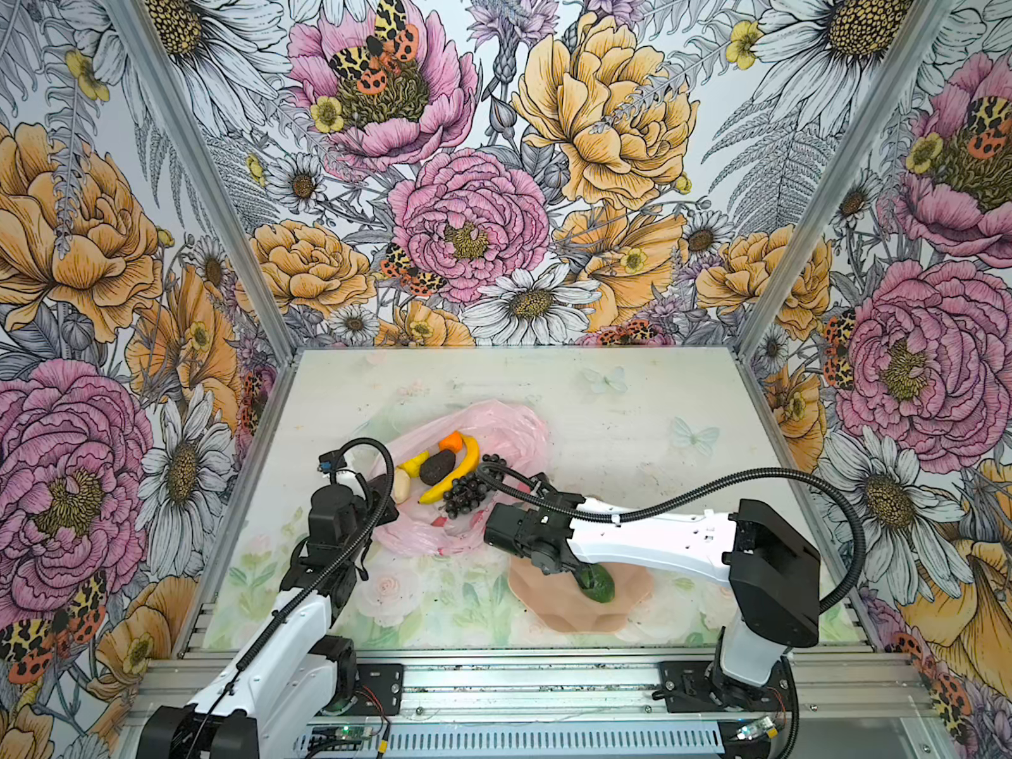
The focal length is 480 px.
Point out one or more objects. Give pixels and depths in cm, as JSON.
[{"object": "yellow fake lemon", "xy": [413, 466], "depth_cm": 95.7}, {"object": "dark brown fake fruit", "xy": [434, 467], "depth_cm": 95.6}, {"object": "white vented cable duct", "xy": [399, 738], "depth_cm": 71.8}]
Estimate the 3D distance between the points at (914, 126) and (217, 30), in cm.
112.0
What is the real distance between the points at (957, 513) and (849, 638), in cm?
27.2
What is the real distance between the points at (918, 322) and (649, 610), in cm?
64.1
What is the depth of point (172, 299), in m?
0.840
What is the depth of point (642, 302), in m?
1.179
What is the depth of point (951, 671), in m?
0.715
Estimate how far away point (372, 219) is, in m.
1.005
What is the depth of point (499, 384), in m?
1.174
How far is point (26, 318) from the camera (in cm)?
57.7
